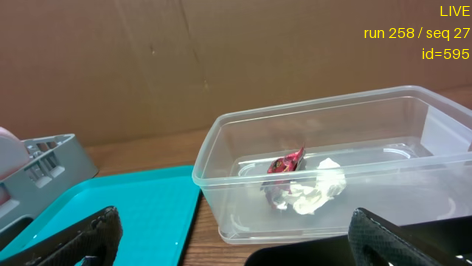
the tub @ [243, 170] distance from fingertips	34.9 cm.
